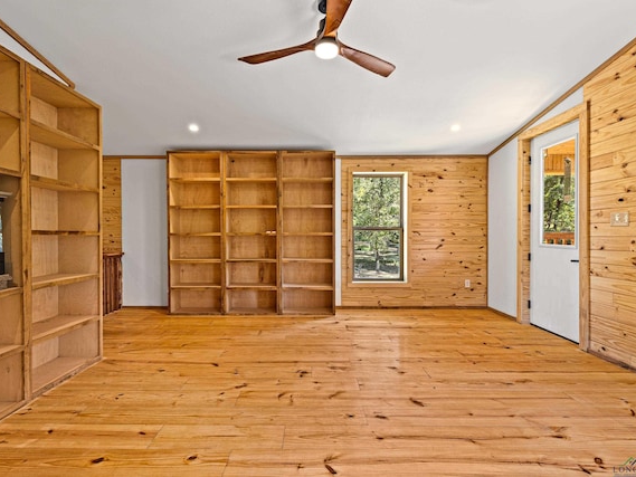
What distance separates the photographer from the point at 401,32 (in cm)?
272

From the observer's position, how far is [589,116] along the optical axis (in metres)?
3.29

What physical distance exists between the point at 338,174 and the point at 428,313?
93.4 inches

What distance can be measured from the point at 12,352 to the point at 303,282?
338 cm

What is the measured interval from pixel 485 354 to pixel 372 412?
1.61 m

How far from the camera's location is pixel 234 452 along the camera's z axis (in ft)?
5.57

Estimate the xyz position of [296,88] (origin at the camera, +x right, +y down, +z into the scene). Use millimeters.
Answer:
(-225, -1540, 3437)

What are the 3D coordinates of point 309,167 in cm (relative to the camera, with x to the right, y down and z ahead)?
(-14, -104, 489)

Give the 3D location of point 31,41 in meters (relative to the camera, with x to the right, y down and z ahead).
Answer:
(-2.41, -1.66, 2.73)

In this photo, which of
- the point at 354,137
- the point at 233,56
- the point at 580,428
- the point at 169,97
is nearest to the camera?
the point at 580,428

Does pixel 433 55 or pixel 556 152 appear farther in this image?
pixel 556 152

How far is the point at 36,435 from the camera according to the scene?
1804mm

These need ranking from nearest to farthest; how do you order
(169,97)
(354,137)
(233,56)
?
(233,56), (169,97), (354,137)

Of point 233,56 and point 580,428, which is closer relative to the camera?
point 580,428

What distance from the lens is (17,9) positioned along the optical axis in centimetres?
242

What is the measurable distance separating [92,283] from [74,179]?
0.91 metres

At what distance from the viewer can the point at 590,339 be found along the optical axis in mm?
3235

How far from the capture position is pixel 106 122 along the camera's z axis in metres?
3.99

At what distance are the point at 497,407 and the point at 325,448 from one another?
1.19m

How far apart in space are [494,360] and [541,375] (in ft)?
1.25

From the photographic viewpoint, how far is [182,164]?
4843 mm

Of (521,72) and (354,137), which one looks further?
(354,137)

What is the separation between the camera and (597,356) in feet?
10.3
